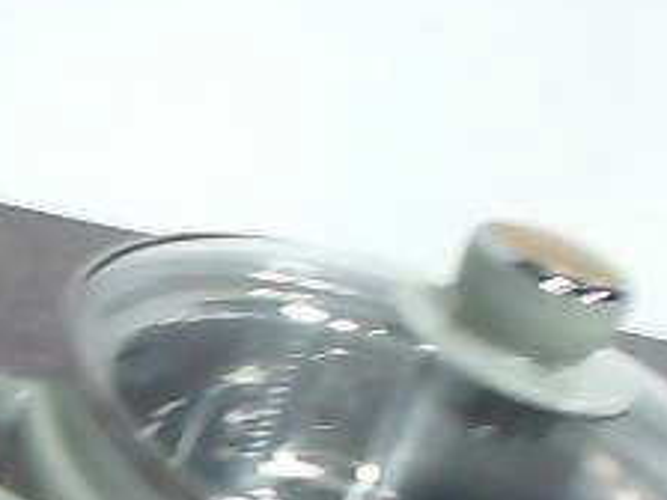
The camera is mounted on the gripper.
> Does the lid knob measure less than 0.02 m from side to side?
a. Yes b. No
b.
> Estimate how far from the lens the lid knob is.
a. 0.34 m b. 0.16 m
a.
